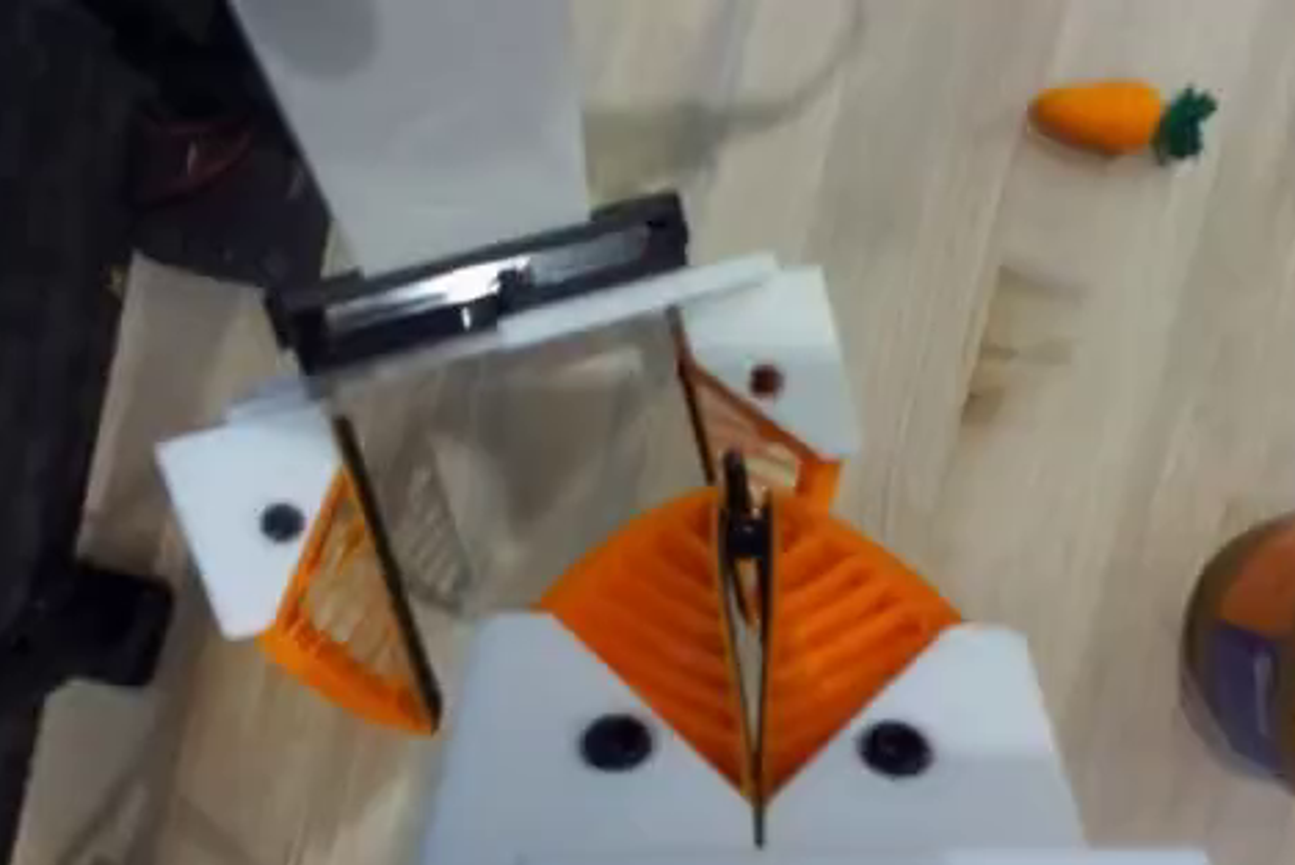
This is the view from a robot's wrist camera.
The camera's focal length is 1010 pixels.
In the actual world, the toy carrot seen at (1108,114) is how far from the bucket seen at (1285,578)? (in centimetres) Number only.
Answer:
21.8
Along its longest axis, how long is the toy carrot seen at (1108,114)? (in centimetres) Number only.
Answer:
7.4
what is distance of the toy carrot seen at (1108,114) to the camera
(in centimetres) Number only.
Answer:
44.4
